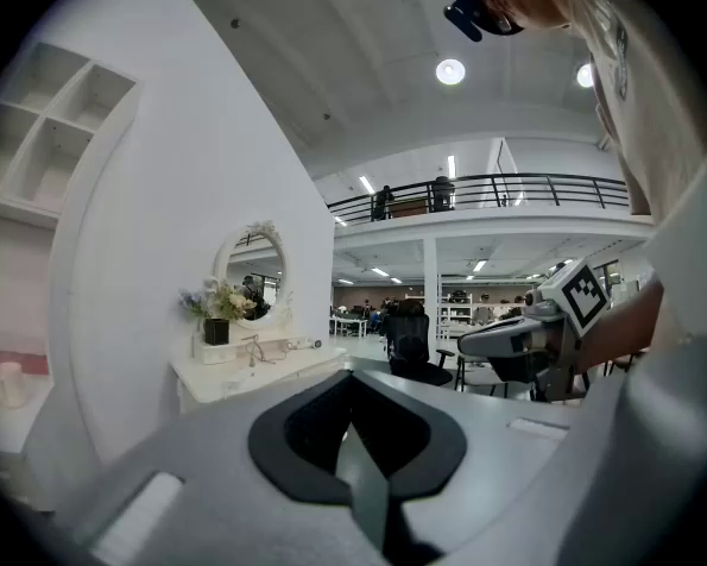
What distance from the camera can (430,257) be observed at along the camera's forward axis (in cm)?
325.7

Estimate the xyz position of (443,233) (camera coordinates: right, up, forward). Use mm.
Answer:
(1784, 977, 3265)

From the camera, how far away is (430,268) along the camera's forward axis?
323.2cm

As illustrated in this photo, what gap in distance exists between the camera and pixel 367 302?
6.10m

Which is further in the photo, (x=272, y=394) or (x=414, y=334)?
(x=414, y=334)

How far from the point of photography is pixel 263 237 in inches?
46.32

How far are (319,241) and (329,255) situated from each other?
0.23m

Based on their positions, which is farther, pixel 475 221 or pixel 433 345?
pixel 475 221

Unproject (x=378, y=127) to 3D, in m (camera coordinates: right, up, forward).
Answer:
(0.630, 3.910, 3.665)

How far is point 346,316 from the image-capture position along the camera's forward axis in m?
6.14

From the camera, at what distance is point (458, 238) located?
3311mm

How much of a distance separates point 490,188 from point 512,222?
1248 millimetres

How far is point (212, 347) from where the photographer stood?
0.70 meters

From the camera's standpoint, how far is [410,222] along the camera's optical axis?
11.415 ft

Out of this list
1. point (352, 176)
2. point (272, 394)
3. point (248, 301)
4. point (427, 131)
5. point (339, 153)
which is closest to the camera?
point (272, 394)

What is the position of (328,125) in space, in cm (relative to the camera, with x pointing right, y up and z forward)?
(-63.3, 403.1, 369.1)

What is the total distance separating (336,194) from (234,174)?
18.522 ft

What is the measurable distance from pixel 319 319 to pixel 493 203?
179.00 inches

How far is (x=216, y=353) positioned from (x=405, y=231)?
3.64m

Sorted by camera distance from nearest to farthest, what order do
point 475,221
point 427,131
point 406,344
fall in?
point 406,344 → point 475,221 → point 427,131

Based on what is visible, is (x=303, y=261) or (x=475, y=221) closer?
(x=303, y=261)

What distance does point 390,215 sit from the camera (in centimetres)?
395.7

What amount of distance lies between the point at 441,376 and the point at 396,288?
468.1 cm
